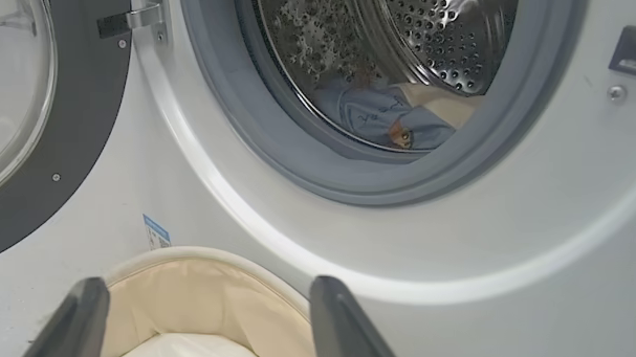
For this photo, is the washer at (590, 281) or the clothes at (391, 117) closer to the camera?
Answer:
I'd say the washer.
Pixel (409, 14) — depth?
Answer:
It's about 72.7 cm away.
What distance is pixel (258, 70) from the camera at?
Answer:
I'd estimate 53.2 cm.
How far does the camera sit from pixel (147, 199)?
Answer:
About 66.3 cm from the camera.
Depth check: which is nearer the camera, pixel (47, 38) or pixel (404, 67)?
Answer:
That would be pixel (47, 38).
